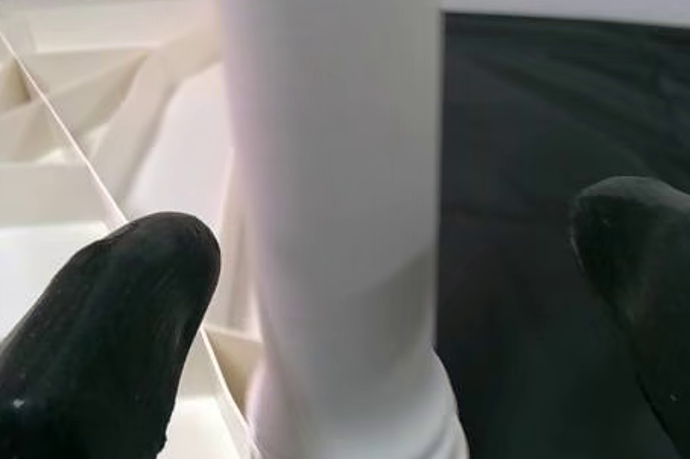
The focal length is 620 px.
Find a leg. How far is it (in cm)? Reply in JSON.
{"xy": [333, 140], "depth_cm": 9.0}
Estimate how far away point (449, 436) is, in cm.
13.5
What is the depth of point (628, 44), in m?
0.506
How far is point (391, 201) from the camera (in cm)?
9.6
